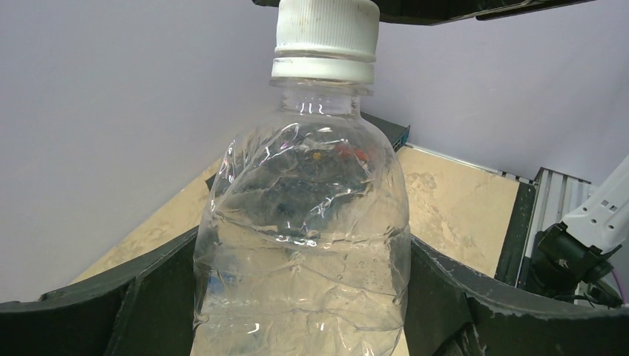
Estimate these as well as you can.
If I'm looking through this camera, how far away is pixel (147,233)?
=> 0.705m
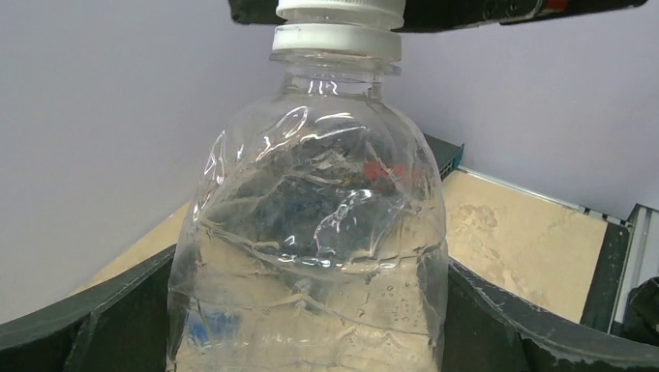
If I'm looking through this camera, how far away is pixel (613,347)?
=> 0.065m
